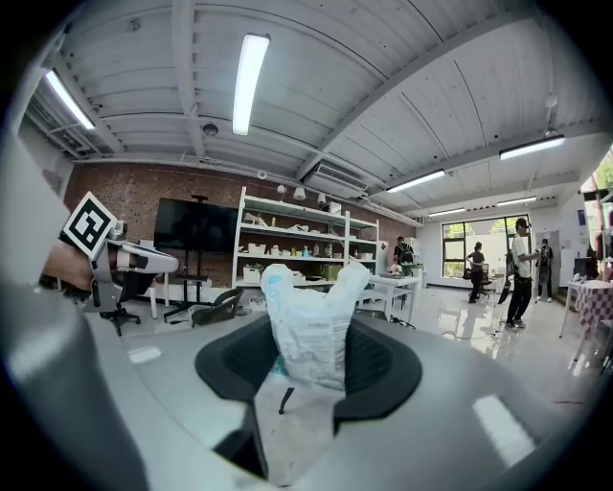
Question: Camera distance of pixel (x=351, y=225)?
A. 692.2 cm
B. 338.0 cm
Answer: B.

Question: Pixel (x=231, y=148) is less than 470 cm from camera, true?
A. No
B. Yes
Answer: B.

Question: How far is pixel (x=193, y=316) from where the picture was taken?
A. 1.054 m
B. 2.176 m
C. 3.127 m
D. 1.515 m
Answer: A.

